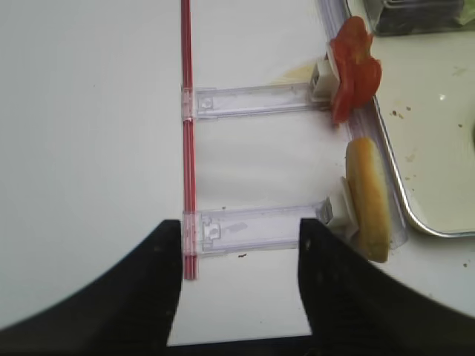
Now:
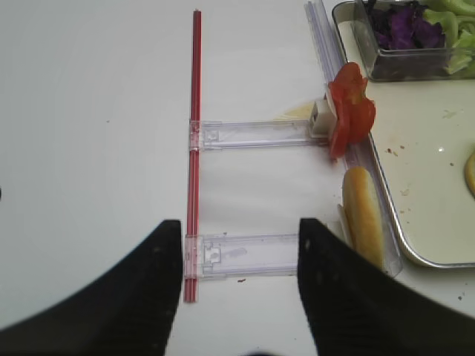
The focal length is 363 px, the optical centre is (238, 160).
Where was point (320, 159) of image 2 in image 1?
[322, 125]
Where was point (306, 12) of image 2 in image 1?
out of view
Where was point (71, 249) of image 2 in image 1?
[66, 230]
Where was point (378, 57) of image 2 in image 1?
[385, 9]
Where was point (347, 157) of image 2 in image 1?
[350, 122]
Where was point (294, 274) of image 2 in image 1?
[296, 248]
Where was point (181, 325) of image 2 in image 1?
[183, 302]
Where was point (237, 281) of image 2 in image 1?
[238, 256]
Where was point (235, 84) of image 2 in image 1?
[229, 44]
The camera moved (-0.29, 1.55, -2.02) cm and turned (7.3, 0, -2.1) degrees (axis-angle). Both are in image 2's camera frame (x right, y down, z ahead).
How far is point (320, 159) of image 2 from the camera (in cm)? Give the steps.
Same point in image 1: (322, 125)
Lens distortion: small
With the camera's turn undone = (322, 125) rotated by (-7.3, 0, 2.1) degrees = (322, 174)
Shift in y = 174 − 159 = 15 px
Pixels from centre = 174 − 160 = 14 px
Depth = (focal length × move down − pixels from centre × move ahead) / shift = (363 × 1.55 − 14 × (-2.02)) / 15 = (562.65 − (-28.28)) / 15 = 590.93 / 15 = 39.4 cm
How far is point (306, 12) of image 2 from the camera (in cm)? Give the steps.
Same point in image 1: out of view, so can't triangulate
Depth by eye ≈ 52.8 cm
